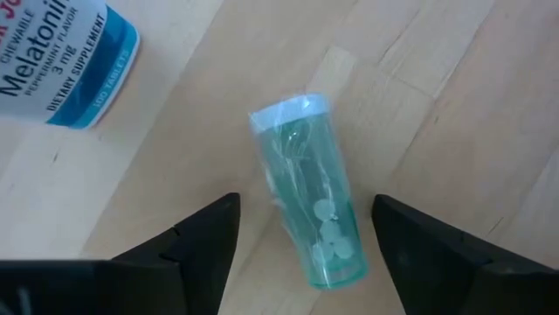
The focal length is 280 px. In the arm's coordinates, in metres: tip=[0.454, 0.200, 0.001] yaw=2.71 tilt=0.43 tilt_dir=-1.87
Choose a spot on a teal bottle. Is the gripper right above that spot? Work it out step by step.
Teal bottle: at (309, 213)
Spot straight below the gripper: (308, 209)
Error right in the image ≈ 0.000 m
Error up in the image ≈ -0.001 m
Image right, in the arm's axes = (cos(yaw), sin(yaw)) = (cos(2.71), sin(2.71)) = (-0.908, 0.418)
Image up, in the arm's axes = (-sin(yaw), cos(yaw)) = (-0.418, -0.908)
Move = error right × image right + error up × image up = 0.000 × (-0.908, 0.418) + (-0.001) × (-0.418, -0.908) = (0.000, 0.001) m
New position = tip + move = (0.454, 0.200) + (0.000, 0.001) = (0.454, 0.201) m
Length of the move = √(0.000² + 0.001²) = 0.001 m
Lined up (within 0.02 m)? 0.001 < 0.02, so yes
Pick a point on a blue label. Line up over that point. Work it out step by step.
Blue label: at (61, 56)
Spot straight below the gripper: (308, 209)
Error right in the image ≈ -0.074 m
Error up in the image ≈ 0.048 m
Image right, in the arm's axes = (cos(yaw), sin(yaw)) = (cos(2.71), sin(2.71)) = (-0.908, 0.418)
Image up, in the arm's axes = (-sin(yaw), cos(yaw)) = (-0.418, -0.908)
Move = error right × image right + error up × image up = -0.074 × (-0.908, 0.418) + 0.048 × (-0.418, -0.908) = (0.047, -0.075) m
New position = tip + move = (0.454, 0.200) + (0.047, -0.075) = (0.501, 0.125) m
Length of the move = √(0.047² + (-0.075)²) = 0.089 m
Lined up before moving (within 0.02 m)? 0.089 ≥ 0.02, so no
